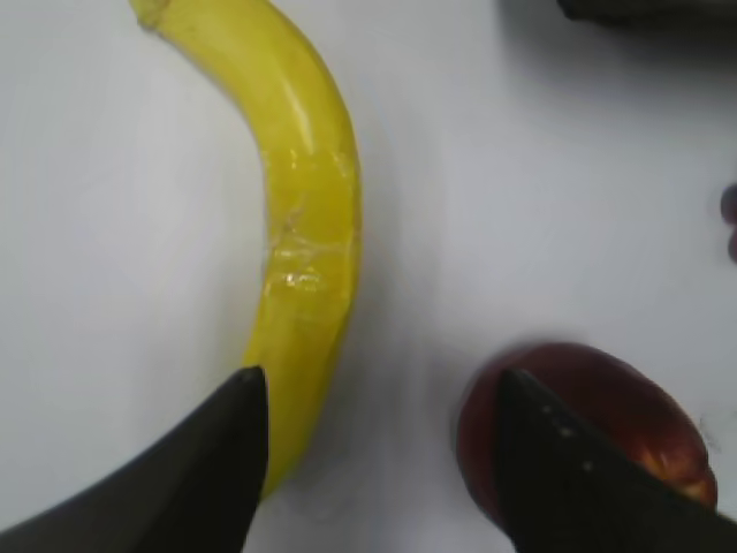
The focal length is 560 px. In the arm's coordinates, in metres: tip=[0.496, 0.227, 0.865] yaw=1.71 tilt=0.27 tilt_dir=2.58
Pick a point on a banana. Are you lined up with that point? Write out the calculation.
Banana: pixel (242, 40)
Where the gripper would land: (341, 322)
Offset right in the picture: about -0.031 m
Offset up in the picture: about 0.091 m
Picture right, in the arm's axes = (cos(yaw), sin(yaw)) = (cos(1.71), sin(1.71)) = (-0.139, 0.990)
Picture up, in the arm's axes = (-sin(yaw), cos(yaw)) = (-0.990, -0.139)
Move = offset right * picture right + offset up * picture up = -0.031 * (-0.139, 0.990) + 0.091 * (-0.990, -0.139) = (-0.086, -0.043) m
Goal = tip + move = (0.496, 0.227) + (-0.086, -0.043) = (0.410, 0.184) m
Length of the move = sqrt((-0.086)^2 + (-0.043)^2) = 0.096 m
Lined up (within 0.02 m)? 0.096 >= 0.02, so no
